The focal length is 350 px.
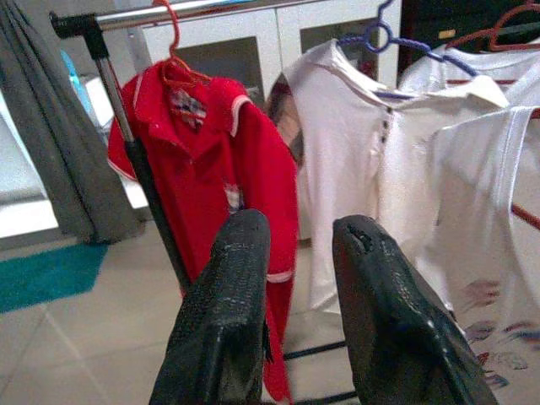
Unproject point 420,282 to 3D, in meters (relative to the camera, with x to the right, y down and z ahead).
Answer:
(0.029, 0.015, 0.067)

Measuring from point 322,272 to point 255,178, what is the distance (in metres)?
0.38

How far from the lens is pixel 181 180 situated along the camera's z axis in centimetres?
54.8

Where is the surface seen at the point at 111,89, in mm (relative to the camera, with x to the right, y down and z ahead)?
(-219, -156, 461)

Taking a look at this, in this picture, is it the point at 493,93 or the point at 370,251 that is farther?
the point at 493,93

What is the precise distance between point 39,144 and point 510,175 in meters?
1.38

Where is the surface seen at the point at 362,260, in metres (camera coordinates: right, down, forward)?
(0.019, 0.012, 0.074)

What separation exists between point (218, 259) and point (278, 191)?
0.35 meters

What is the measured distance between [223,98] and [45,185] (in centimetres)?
116.5

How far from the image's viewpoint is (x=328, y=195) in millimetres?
655

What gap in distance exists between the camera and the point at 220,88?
0.42 m

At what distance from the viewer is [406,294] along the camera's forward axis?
0.06 metres

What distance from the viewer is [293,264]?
466mm

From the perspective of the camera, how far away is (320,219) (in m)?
0.69

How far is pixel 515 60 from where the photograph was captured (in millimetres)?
534

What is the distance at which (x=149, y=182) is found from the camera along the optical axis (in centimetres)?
53.1

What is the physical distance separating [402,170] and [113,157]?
0.48 metres

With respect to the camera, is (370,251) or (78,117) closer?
(370,251)

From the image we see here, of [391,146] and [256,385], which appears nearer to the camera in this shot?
[256,385]

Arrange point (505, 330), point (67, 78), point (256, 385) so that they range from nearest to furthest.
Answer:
point (256, 385)
point (505, 330)
point (67, 78)

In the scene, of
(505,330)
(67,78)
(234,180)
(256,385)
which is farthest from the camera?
(67,78)

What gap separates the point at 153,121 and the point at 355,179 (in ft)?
1.14

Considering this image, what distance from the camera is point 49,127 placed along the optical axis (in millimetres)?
1192
